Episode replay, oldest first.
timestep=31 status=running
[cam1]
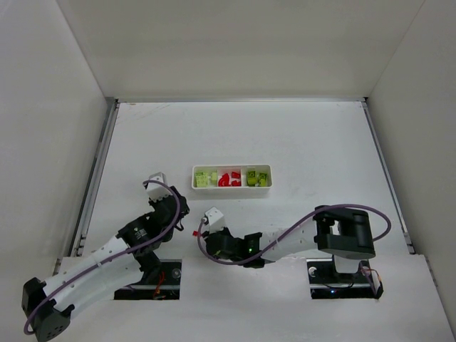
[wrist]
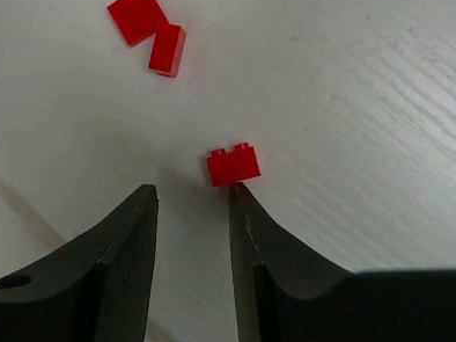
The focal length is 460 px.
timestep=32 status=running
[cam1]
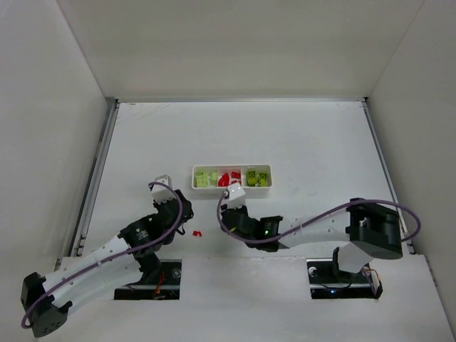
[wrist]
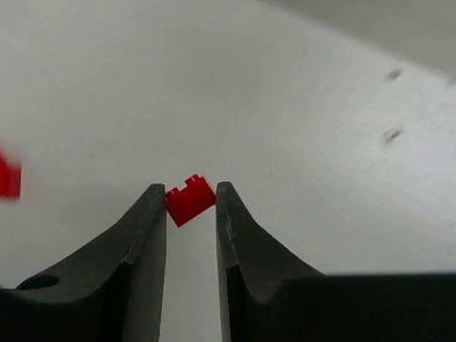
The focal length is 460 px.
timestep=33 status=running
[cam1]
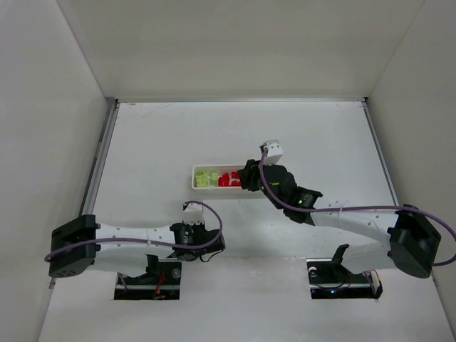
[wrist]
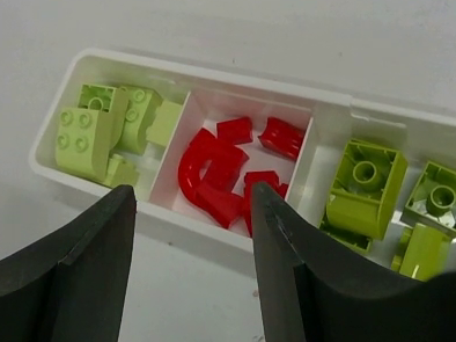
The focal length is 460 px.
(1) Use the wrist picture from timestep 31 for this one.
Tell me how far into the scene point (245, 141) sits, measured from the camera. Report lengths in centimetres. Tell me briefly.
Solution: 15.2 centimeters from the camera.
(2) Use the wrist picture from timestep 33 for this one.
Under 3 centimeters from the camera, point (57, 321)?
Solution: No.
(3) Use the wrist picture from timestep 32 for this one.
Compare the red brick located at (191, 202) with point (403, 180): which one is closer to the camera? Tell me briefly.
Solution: Going with the red brick located at (191, 202).
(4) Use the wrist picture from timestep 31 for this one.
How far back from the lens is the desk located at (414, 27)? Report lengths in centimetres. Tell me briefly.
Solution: Its depth is about 14.4 centimeters.
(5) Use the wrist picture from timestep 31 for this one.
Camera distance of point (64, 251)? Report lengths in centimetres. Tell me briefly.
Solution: About 9.1 centimeters from the camera.
